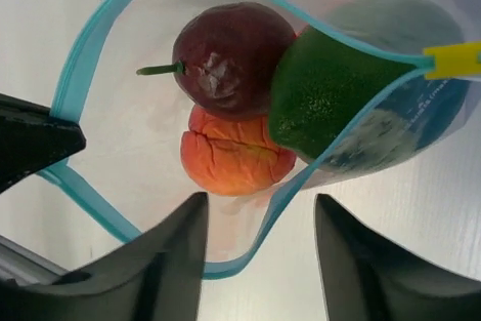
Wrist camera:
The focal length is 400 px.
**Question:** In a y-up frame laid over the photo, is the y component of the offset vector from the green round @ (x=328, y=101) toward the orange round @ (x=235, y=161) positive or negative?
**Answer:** negative

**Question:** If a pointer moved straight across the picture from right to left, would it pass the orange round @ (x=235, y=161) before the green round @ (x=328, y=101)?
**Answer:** no

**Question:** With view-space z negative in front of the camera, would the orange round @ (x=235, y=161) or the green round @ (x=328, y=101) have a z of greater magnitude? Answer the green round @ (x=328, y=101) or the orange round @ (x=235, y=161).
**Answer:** the orange round

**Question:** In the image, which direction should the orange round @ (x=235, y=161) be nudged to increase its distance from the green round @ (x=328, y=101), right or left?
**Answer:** left

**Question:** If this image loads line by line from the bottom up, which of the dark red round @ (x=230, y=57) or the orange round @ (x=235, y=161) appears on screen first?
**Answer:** the orange round

